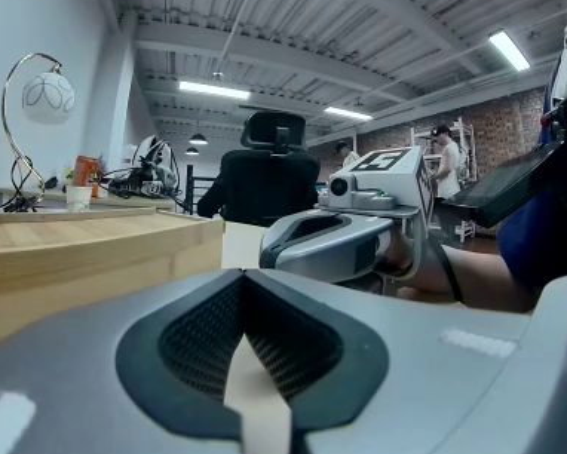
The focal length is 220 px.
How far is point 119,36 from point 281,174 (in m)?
2.56

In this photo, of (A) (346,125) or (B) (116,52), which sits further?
(A) (346,125)

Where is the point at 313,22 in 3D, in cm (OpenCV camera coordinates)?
(49.8, -239.8, 201.8)

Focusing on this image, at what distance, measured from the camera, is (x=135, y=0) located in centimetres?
129.6

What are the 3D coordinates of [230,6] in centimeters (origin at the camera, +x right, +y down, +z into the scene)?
(-47.0, -234.6, 161.3)

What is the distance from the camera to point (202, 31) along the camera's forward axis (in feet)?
6.31

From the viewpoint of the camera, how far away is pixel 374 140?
16.136ft

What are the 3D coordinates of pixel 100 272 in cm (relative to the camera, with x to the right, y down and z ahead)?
(-13.6, 4.3, 14.0)

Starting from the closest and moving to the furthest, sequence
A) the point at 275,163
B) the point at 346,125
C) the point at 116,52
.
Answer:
the point at 275,163 < the point at 116,52 < the point at 346,125

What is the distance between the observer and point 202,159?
473.4 centimetres

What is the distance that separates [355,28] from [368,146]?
123.80 inches

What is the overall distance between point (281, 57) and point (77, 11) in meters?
2.46

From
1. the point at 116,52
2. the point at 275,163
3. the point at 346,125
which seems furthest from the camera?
the point at 346,125

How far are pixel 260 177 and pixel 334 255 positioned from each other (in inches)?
33.89

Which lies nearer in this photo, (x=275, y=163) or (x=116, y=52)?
(x=275, y=163)

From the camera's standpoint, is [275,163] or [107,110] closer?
[275,163]

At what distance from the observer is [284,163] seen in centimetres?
96.2

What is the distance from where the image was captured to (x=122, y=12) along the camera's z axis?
4.478 ft

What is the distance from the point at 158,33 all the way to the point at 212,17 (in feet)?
2.43

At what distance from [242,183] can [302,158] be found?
29.4 centimetres

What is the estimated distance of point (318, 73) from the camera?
9.018 feet

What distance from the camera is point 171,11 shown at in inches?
61.75

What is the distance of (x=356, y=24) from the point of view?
199.3 centimetres
